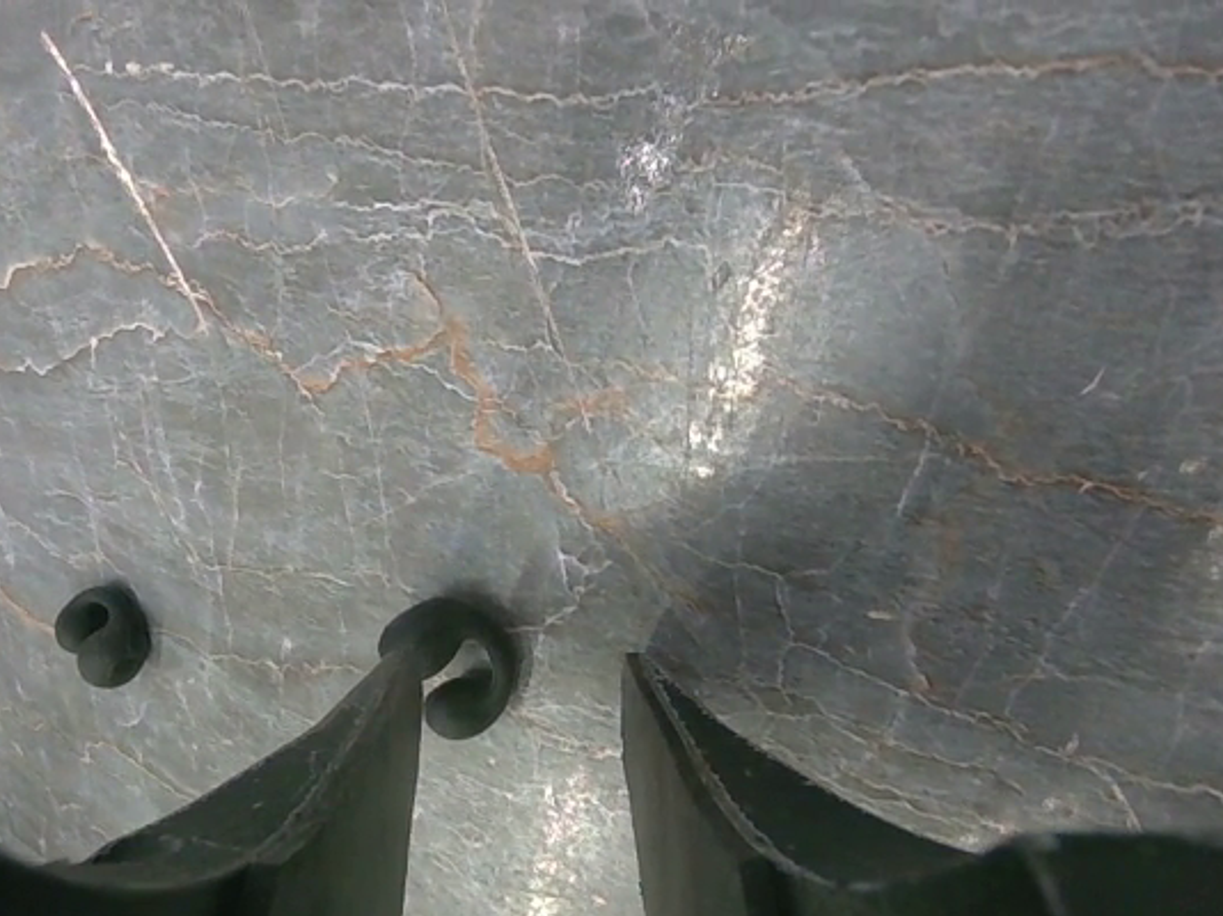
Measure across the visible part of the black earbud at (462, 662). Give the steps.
Real size ≈ 2.5 cm
Edges: (422, 603), (498, 715)
Size in the image = √((498 − 422)² + (715 − 603)²) = 135 px
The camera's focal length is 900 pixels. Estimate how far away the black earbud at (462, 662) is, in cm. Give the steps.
Depth = focal length × real size / size in the image = 900 × 2.5 / 135 = 16.7 cm
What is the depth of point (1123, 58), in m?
0.096
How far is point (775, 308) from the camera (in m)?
0.123
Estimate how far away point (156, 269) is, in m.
0.184
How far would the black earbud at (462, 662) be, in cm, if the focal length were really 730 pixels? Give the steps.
Depth = focal length × real size / size in the image = 730 × 2.5 / 135 = 13.5 cm
